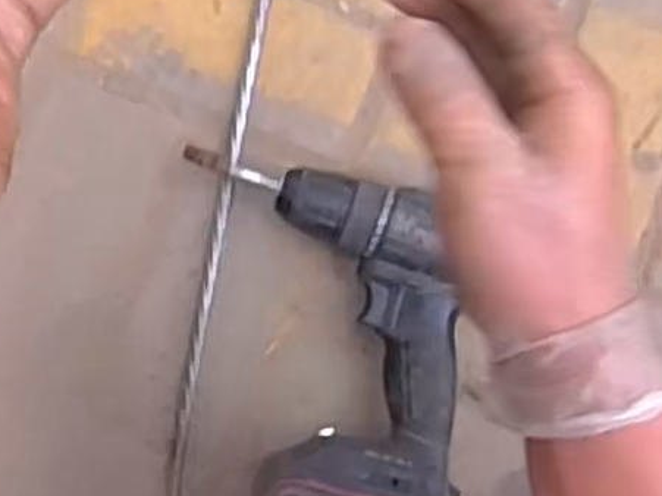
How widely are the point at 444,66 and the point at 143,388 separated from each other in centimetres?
40.9

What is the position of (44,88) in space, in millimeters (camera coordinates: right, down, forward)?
(-177, -99, 679)

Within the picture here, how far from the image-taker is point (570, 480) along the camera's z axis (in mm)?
344

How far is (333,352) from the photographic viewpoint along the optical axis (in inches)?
26.35

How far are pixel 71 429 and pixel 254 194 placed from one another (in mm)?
183

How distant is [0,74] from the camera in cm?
28.8

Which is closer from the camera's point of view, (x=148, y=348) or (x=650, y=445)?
(x=650, y=445)

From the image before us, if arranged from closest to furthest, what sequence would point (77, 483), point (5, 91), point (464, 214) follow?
point (5, 91) → point (464, 214) → point (77, 483)

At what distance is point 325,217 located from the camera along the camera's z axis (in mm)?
640

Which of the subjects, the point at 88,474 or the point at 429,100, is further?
the point at 88,474

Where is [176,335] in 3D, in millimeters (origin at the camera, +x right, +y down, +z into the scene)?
(-95, 54, 678)

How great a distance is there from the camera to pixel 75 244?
0.680 m

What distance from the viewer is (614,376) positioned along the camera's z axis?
1.078ft

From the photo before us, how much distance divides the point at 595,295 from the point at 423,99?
0.078 meters

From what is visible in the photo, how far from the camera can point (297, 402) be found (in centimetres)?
66.9

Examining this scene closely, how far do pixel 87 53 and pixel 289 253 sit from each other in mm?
177

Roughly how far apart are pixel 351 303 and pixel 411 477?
0.367 feet

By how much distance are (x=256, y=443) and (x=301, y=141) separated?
0.189 m

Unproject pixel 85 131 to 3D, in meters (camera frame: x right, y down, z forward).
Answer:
(-0.151, -0.072, 0.677)

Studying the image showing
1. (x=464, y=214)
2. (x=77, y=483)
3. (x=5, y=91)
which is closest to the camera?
(x=5, y=91)

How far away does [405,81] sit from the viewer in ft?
1.081

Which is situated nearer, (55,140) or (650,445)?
(650,445)

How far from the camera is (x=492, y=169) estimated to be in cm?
31.4
